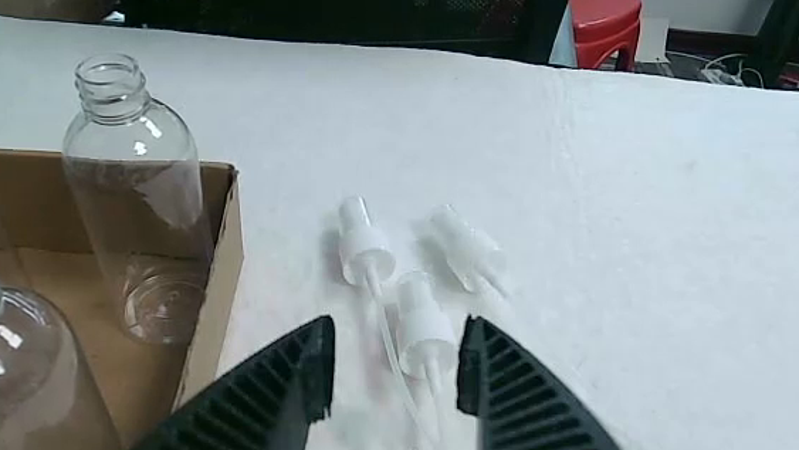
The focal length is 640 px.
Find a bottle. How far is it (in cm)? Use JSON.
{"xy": [131, 158], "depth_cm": 19.9}
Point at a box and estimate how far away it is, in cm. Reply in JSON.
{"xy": [146, 381], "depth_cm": 24.8}
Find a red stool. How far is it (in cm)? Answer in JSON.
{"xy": [606, 9], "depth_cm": 97.4}
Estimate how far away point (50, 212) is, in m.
0.28
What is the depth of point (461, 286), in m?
0.29
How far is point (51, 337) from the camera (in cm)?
15.9
